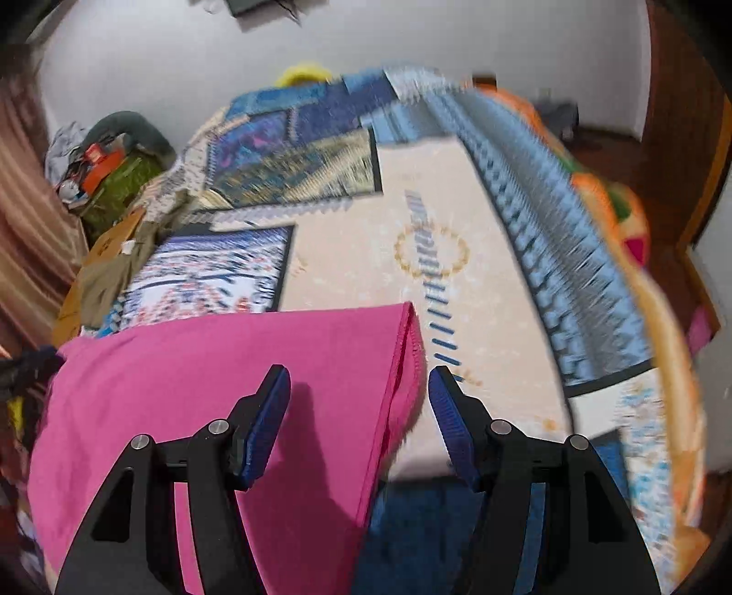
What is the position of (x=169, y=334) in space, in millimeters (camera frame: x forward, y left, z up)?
(164, 131, -22)

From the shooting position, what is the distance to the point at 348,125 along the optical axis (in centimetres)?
35.5

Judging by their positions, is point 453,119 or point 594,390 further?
point 453,119

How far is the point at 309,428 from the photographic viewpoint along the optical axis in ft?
0.40

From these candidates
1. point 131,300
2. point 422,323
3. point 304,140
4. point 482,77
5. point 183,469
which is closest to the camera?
point 183,469

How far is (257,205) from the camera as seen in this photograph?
0.808ft

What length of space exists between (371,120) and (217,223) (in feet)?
0.86

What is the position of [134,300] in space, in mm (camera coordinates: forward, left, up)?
(198, 203, 3)

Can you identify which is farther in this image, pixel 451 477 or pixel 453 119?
pixel 453 119

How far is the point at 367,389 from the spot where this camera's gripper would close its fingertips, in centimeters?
0.5

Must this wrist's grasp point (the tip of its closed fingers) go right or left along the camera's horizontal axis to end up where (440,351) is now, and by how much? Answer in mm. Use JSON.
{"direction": "right", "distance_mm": 44}

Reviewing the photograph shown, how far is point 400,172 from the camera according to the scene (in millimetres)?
244

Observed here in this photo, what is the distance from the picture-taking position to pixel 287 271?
0.20m

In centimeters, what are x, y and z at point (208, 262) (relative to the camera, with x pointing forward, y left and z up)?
(20.8, 12.2, 3.4)

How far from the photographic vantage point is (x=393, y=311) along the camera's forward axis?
152 mm

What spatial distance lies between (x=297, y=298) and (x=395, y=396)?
93 mm

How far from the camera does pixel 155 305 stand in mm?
189

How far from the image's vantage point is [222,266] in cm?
20.3

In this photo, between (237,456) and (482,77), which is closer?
(237,456)

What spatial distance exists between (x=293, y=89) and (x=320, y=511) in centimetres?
75.7

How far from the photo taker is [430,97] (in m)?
0.30

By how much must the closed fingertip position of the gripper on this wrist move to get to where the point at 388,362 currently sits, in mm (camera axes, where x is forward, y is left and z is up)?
(6, -14, 8)

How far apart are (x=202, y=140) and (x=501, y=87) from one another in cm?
141.4

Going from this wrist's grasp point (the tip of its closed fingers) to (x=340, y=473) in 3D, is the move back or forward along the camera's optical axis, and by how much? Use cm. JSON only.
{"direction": "back", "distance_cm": 2.2}

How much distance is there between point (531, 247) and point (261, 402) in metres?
0.19

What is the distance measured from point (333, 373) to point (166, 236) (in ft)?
0.96

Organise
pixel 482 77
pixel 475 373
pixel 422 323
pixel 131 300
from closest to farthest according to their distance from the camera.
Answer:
1. pixel 475 373
2. pixel 422 323
3. pixel 131 300
4. pixel 482 77
